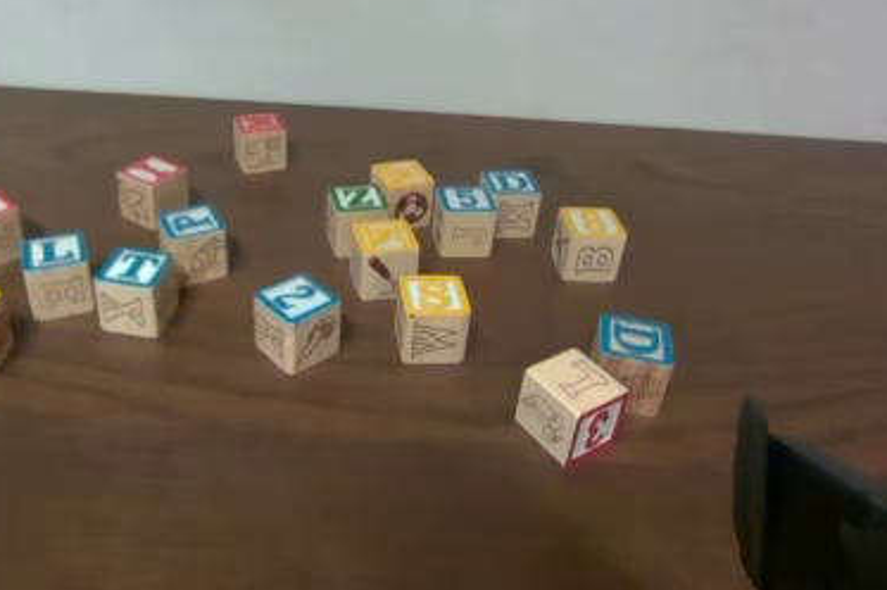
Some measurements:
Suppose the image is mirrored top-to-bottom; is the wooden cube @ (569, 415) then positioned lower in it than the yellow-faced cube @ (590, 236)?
No
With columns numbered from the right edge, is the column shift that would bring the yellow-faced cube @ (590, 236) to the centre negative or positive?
Positive
